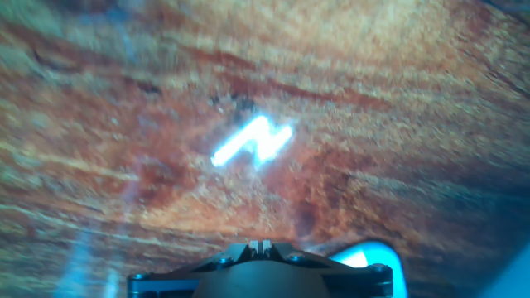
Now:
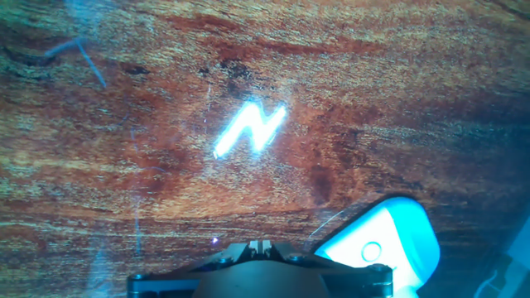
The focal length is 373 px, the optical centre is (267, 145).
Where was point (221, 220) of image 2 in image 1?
[204, 236]
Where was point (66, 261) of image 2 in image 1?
[49, 249]
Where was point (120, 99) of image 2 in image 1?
[131, 113]
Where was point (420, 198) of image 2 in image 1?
[397, 246]
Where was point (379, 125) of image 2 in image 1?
[371, 174]
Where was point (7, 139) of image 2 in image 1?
[20, 132]
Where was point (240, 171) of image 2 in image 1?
[230, 194]
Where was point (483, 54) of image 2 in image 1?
[483, 125]
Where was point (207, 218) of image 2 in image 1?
[191, 231]
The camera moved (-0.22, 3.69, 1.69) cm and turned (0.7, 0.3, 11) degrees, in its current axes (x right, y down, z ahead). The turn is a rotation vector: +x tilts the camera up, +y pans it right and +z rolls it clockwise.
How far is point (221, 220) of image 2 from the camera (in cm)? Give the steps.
In image 1: (204, 236)
Lens distortion: small
Corrected for the turn = (204, 236) rotated by (-0.7, -0.3, -11) degrees = (221, 251)
Parallax in y = 251 - 220 = 31 px
Pixels from centre = 251 - 145 = 106 px
Depth = (focal length × move down - pixels from centre × move ahead) / parallax = (373 × 3.69 - 106 × 1.69) / 31 = (1376.37 - 179.14) / 31 = 1197.23 / 31 = 38.6 cm
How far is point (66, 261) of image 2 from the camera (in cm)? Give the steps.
In image 1: (49, 249)
Lens distortion: small
Corrected for the turn = (49, 249) rotated by (-0.7, -0.3, -11) degrees = (70, 294)
Parallax in y = 294 - 261 = 33 px
Pixels from centre = 294 - 145 = 149 px
Depth = (focal length × move down - pixels from centre × move ahead) / parallax = (373 × 3.69 - 149 × 1.69) / 33 = (1376.37 - 251.81) / 33 = 1124.56 / 33 = 34.1 cm
